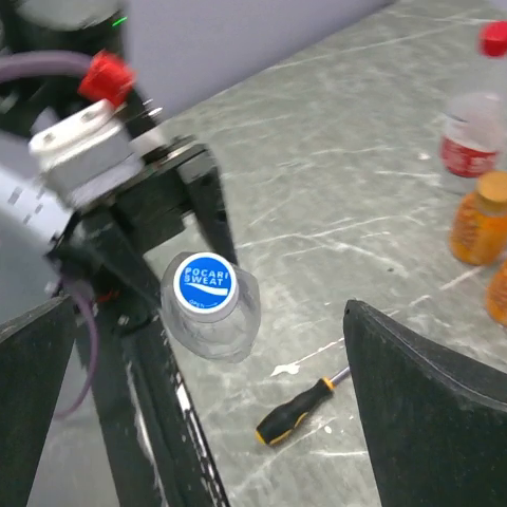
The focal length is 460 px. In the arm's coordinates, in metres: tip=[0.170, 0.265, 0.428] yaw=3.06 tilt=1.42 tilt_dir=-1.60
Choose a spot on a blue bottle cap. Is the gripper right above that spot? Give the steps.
Blue bottle cap: at (205, 282)
Where the gripper would land: (335, 459)
Gap right in the image ≈ -0.019 m
Gap up in the image ≈ 0.037 m
Image right, in the arm's axes = (cos(yaw), sin(yaw)) = (cos(3.06), sin(3.06)) = (-0.997, 0.082)
Image up, in the arm's axes = (-sin(yaw), cos(yaw)) = (-0.082, -0.997)
Move = gap right · image right + gap up · image up = -0.019 · (-0.997, 0.082) + 0.037 · (-0.082, -0.997) = (0.016, -0.038) m
Target = tip + move = (0.170, 0.265) + (0.016, -0.038) = (0.186, 0.227) m
Length of the move = √(0.016² + (-0.038)²) = 0.041 m
Lined up (within 0.02 m)? 0.041 ≥ 0.02, so no
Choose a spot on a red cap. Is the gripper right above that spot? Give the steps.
Red cap: at (501, 31)
Where the gripper would land: (335, 459)
Gap right in the image ≈ 0.213 m
Gap up in the image ≈ 0.335 m
Image right, in the arm's axes = (cos(yaw), sin(yaw)) = (cos(3.06), sin(3.06)) = (-0.997, 0.082)
Image up, in the arm's axes = (-sin(yaw), cos(yaw)) = (-0.082, -0.997)
Move = gap right · image right + gap up · image up = 0.213 · (-0.997, 0.082) + 0.335 · (-0.082, -0.997) = (-0.240, -0.317) m
Target = tip + move = (0.170, 0.265) + (-0.240, -0.317) = (-0.070, -0.052) m
Length of the move = √((-0.240)² + (-0.317)²) = 0.398 m
Lined up (within 0.02 m)? 0.398 ≥ 0.02, so no
